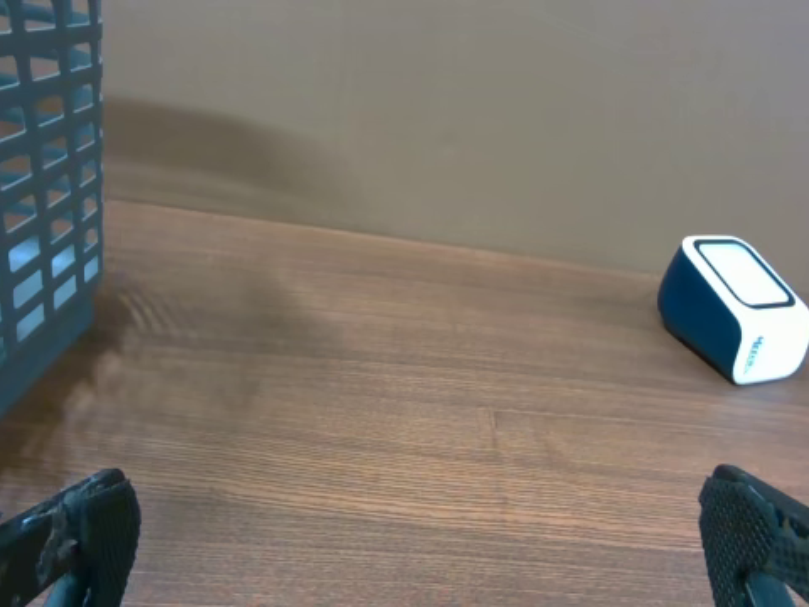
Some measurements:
For alignment with the basket at [4, 300], the direction of travel is left.
The along-axis distance from the fingertips to the basket at [4, 300] works out to 7.5 inches.
